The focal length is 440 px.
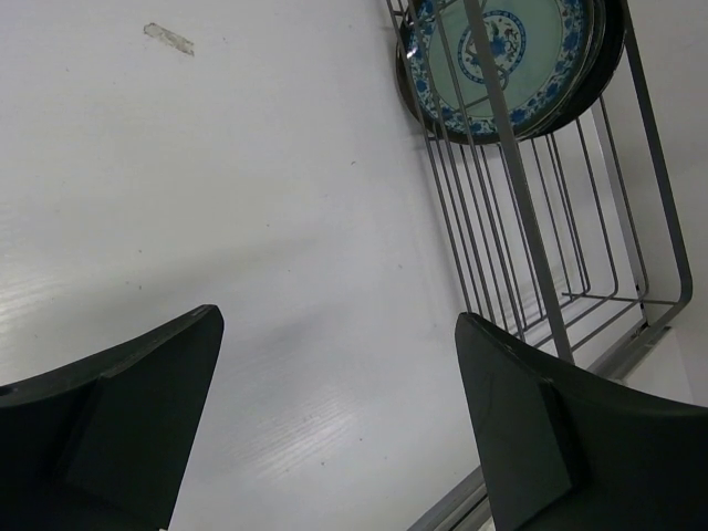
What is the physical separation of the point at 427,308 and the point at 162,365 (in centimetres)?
28.8

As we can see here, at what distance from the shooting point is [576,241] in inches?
20.09

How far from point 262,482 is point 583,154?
0.543 metres

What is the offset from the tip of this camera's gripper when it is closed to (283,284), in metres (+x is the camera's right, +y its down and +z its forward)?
(-0.042, -0.006, 0.147)

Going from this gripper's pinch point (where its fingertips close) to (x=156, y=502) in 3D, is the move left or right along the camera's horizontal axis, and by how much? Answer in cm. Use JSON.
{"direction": "left", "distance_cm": 4.2}

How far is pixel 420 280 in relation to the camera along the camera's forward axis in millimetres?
371

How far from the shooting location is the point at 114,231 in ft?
0.788

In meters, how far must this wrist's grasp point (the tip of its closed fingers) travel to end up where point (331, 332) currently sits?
0.167

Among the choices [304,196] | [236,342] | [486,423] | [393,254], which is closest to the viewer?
[486,423]

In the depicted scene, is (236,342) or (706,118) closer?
(236,342)

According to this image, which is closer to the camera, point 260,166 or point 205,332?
point 205,332

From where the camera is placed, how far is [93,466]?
7.9 cm

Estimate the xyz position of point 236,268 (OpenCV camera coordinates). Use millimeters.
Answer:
(-75, -1, 278)

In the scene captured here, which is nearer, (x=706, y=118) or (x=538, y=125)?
(x=538, y=125)

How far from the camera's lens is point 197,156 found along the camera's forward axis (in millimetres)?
272

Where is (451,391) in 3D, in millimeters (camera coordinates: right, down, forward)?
(85, 106, 378)

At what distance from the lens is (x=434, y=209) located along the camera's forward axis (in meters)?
0.390

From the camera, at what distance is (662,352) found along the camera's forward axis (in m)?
0.623

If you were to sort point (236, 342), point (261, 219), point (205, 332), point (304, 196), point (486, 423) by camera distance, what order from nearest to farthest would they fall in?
point (486, 423)
point (205, 332)
point (236, 342)
point (261, 219)
point (304, 196)

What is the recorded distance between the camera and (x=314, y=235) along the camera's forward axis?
315 mm

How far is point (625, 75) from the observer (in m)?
0.614

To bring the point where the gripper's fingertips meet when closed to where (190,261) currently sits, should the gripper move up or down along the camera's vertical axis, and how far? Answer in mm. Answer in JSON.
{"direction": "up", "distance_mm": 21}

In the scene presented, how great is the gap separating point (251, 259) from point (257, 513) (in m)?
0.160

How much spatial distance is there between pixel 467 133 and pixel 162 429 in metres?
0.298

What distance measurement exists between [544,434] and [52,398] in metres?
0.086

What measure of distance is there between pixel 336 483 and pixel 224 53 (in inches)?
12.01

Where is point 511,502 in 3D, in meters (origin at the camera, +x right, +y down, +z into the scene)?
(0.036, 0.053, 0.097)
